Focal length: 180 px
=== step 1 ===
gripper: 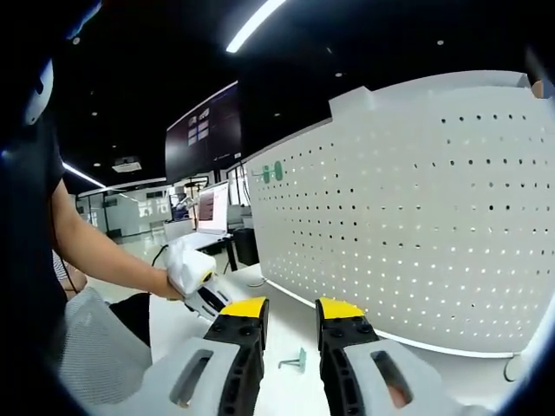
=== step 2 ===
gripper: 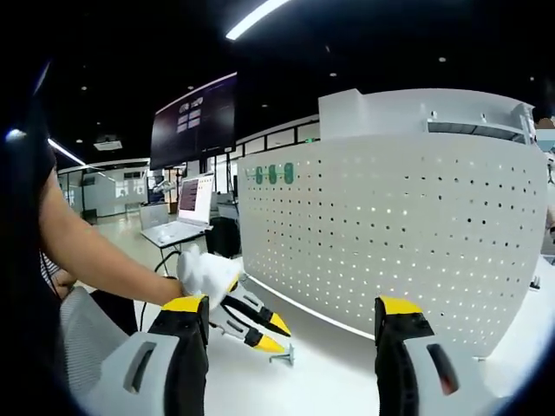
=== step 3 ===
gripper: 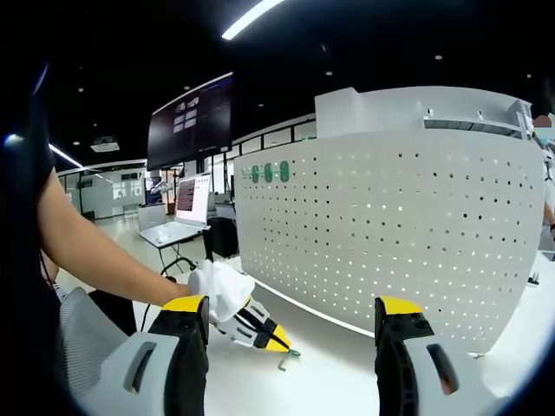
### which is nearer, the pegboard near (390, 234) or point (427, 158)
point (427, 158)

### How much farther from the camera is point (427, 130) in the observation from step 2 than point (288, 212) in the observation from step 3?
1019 millimeters

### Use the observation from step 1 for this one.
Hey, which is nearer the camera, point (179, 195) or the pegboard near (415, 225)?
the pegboard near (415, 225)

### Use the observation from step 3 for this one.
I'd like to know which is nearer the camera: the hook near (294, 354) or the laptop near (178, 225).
the hook

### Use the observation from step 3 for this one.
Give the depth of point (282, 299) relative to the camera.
around 438 millimeters

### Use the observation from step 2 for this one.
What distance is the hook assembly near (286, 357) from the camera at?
around 252 millimeters

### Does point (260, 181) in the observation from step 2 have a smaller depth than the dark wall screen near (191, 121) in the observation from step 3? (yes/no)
yes

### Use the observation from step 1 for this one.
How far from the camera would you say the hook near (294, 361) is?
around 224 millimeters

